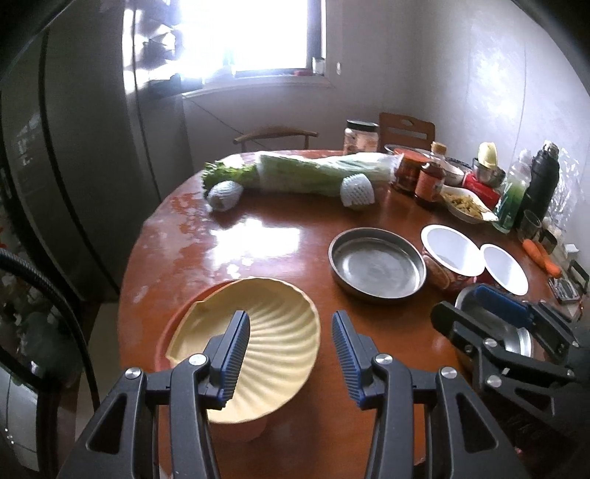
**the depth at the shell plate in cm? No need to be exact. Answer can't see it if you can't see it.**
Roughly 21 centimeters.

